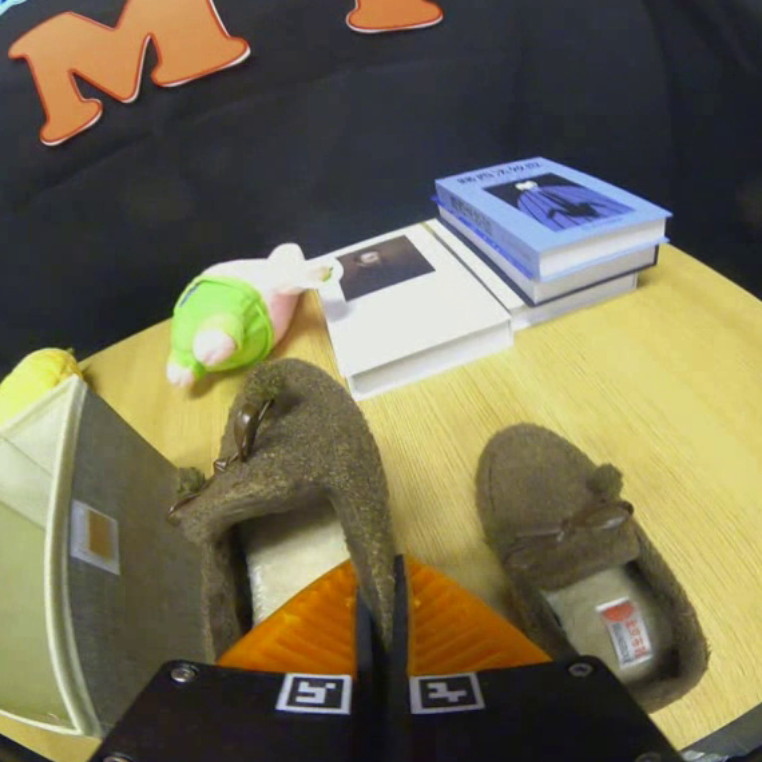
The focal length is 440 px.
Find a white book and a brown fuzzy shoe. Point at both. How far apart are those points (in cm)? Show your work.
White book: at (416, 318), depth: about 39.4 cm
Brown fuzzy shoe: at (600, 599), depth: about 16.0 cm
Difference across the image: about 19.3 cm
Depth difference = 39.4 - 16.0 = 23.4 cm
Distance = sqrt(difference across the image^2 + depth difference^2) = sqrt(19.3^2 + 23.4^2) = 30.3 cm
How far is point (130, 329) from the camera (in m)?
0.715
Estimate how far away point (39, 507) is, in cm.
27.1
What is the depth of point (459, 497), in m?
0.284
